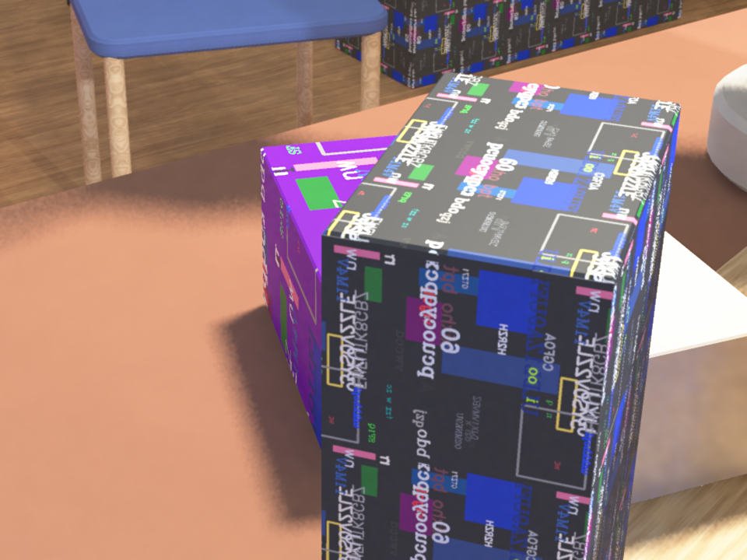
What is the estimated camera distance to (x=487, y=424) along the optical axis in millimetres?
328

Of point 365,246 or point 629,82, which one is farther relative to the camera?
point 629,82

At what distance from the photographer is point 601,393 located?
0.32m

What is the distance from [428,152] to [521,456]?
0.07 m

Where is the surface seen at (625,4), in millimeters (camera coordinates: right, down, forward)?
(569, -624, 3420)

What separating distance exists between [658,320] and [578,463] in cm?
20.0

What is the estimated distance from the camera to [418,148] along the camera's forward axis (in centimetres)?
35.5

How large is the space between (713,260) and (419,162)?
0.37m

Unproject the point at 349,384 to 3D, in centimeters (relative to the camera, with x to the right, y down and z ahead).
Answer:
(-0.5, 2.3, 33.5)

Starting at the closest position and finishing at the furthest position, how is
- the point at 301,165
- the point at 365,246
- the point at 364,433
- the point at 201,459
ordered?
the point at 365,246
the point at 364,433
the point at 201,459
the point at 301,165

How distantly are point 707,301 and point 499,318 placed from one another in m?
0.23

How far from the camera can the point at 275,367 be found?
1.986 ft

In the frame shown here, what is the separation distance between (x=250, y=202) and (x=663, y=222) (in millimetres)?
368

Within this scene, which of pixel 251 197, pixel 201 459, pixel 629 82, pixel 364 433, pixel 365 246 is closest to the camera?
pixel 365 246

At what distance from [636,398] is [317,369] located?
0.17 metres

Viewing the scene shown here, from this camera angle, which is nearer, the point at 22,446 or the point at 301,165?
the point at 22,446

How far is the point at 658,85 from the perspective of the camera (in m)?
0.87

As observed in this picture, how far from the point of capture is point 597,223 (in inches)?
12.73

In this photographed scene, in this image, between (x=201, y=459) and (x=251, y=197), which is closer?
(x=201, y=459)

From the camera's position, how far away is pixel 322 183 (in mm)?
583

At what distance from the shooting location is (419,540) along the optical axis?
35.0cm

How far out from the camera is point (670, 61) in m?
0.90

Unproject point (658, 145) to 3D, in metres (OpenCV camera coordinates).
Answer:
(0.068, -0.032, 0.359)
